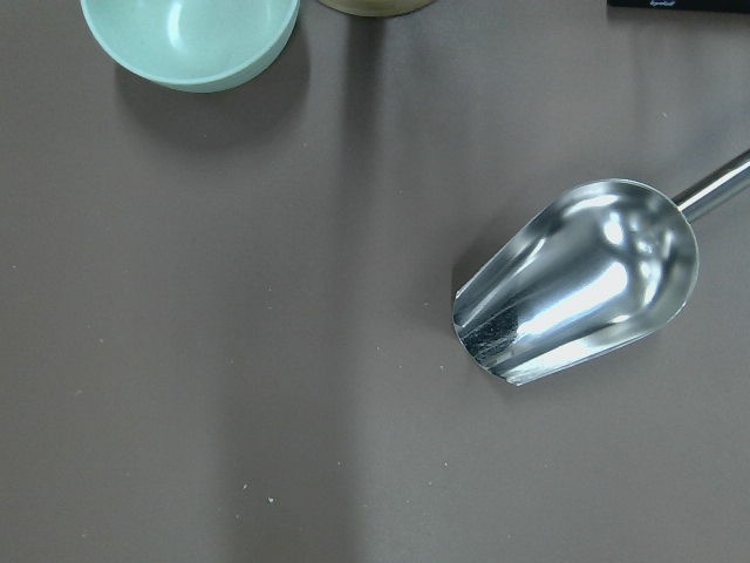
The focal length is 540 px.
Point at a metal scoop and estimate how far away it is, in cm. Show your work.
Position in the image: (600, 270)
Edges: (580, 185), (640, 337)
Size in pixels = √((640 − 580)² + (337 − 185)²) = 163 px
Actual size ≈ 9.8 cm
Distance from the camera = focal length × actual size ÷ size in pixels = 540 × 9.8 ÷ 163 = 32.5 cm
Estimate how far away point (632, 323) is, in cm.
32.7
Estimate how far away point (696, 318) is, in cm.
35.3
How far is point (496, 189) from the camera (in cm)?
36.2
